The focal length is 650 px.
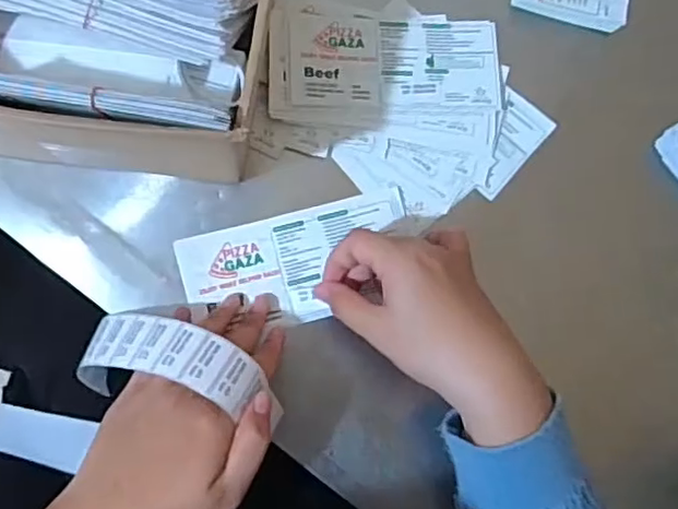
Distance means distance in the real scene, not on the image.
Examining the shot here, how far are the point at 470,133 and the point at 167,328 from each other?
0.241m

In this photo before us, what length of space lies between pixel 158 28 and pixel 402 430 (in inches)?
11.28

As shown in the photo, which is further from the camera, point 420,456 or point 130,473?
point 420,456

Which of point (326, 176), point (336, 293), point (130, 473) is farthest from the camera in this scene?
point (326, 176)

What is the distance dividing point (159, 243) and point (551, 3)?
32.5 cm

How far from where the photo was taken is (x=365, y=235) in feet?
1.262

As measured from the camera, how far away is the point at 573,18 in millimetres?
472

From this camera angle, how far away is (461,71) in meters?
0.455

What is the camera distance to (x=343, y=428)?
16.47 inches

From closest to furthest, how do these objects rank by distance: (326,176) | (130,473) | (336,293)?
(130,473) → (336,293) → (326,176)

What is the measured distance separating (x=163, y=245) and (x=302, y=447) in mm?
157

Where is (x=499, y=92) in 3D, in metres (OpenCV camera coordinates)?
(0.113, -0.114, 0.456)

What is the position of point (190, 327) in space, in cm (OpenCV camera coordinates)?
(-8.5, 4.2, 37.2)

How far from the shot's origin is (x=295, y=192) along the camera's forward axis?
43.8 cm

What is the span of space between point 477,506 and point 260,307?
17.4cm

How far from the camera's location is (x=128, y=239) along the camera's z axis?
41.8cm

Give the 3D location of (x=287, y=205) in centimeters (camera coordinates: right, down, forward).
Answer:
(-3.5, -3.3, 43.8)

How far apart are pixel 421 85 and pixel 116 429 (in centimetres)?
29.4

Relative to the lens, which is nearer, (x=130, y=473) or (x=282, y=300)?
(x=130, y=473)

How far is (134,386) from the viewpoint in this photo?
375 millimetres

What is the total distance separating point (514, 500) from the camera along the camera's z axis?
34.1cm

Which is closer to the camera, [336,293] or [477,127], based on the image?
[336,293]

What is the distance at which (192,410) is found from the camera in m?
0.345
